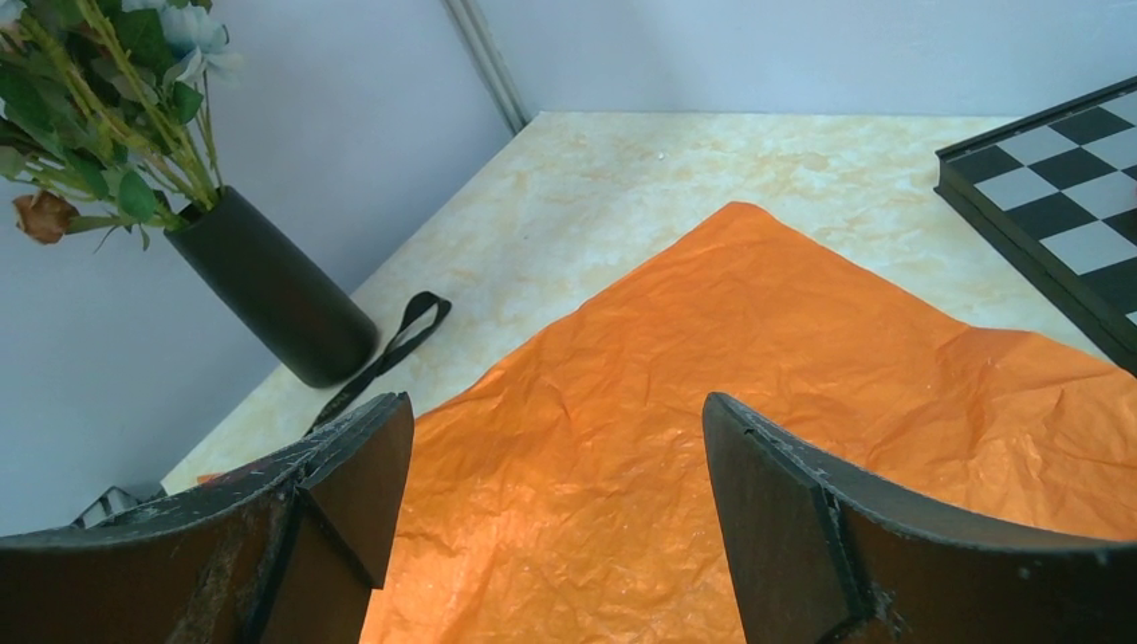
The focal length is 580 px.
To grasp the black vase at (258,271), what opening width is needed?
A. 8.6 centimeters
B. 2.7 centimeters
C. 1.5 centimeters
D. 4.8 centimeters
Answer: A
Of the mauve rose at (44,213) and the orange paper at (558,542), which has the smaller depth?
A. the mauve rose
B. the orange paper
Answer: B
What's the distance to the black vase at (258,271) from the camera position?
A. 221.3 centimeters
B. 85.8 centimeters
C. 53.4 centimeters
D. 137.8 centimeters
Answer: C
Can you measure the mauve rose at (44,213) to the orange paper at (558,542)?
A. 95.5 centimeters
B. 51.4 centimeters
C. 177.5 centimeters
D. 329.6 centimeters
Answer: B
